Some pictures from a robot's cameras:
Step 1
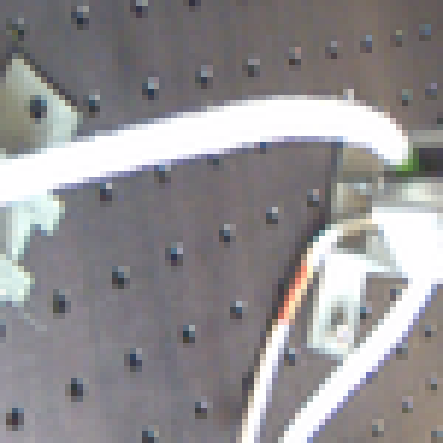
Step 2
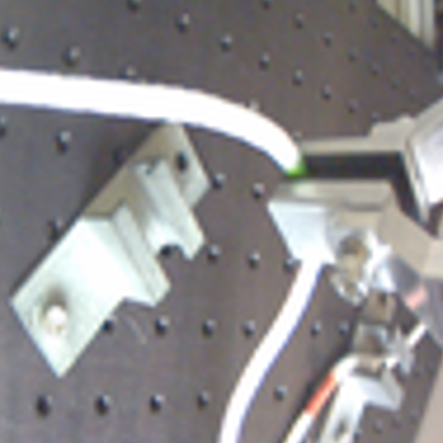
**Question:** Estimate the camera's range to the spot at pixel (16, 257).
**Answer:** Approx. 17 cm

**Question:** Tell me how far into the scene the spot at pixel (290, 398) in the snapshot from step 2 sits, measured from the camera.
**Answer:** Approx. 25 cm

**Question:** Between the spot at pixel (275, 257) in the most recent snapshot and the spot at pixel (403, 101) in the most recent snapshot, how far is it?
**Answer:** Approx. 15 cm

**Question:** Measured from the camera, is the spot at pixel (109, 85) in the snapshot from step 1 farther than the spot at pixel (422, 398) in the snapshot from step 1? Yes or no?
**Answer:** No

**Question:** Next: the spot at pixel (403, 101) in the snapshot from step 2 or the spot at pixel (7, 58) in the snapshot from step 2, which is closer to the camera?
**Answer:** The spot at pixel (7, 58) in the snapshot from step 2

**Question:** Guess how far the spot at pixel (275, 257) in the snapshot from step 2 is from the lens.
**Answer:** Approx. 25 cm

